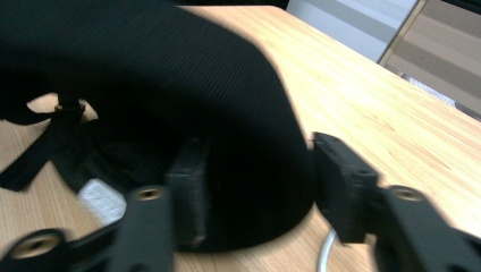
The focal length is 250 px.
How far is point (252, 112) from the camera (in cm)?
7.1
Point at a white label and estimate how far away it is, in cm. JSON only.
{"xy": [101, 201], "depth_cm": 15.8}
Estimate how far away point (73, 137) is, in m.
0.185
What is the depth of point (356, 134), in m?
0.290
